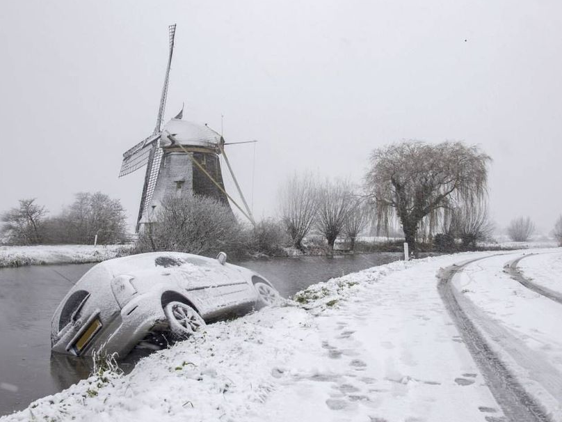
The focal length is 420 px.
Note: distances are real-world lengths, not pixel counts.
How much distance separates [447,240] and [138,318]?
29.7m

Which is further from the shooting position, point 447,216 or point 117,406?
point 447,216

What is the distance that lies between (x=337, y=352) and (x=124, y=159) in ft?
111

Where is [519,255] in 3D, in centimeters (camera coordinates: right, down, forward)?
(1346, 249, 2335)

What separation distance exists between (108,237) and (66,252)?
43.6 ft

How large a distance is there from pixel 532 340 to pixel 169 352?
416 cm

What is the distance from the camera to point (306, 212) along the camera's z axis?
115ft

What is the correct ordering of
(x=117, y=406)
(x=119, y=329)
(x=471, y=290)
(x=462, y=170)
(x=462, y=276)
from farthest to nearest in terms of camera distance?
(x=462, y=170), (x=462, y=276), (x=471, y=290), (x=119, y=329), (x=117, y=406)

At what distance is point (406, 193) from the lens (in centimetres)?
2809

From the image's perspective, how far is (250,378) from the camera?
3.52 metres

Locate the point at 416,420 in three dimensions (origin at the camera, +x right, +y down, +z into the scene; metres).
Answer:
(0.88, 1.36, 2.70)

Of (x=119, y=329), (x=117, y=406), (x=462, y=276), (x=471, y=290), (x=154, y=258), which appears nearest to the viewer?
(x=117, y=406)

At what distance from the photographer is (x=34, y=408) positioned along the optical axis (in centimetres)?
355

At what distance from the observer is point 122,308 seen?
18.3 feet

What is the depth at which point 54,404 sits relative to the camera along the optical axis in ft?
12.1

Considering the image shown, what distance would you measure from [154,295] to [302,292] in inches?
192

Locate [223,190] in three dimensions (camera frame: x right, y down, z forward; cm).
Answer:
(-411, -147, 3004)

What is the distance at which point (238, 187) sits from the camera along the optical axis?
32596mm

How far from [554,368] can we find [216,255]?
68.0ft

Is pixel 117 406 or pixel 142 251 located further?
pixel 142 251

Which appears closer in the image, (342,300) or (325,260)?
(342,300)

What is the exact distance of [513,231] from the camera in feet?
240

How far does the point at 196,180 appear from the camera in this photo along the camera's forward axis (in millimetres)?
29069
